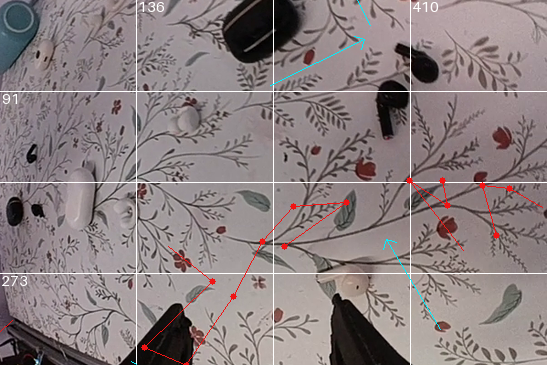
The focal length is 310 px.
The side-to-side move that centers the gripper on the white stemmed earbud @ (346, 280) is 4.7 cm right.
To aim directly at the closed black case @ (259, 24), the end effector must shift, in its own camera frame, up.
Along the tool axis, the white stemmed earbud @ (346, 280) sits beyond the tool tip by 4.8 cm.
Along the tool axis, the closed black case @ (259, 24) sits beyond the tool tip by 14.2 cm.
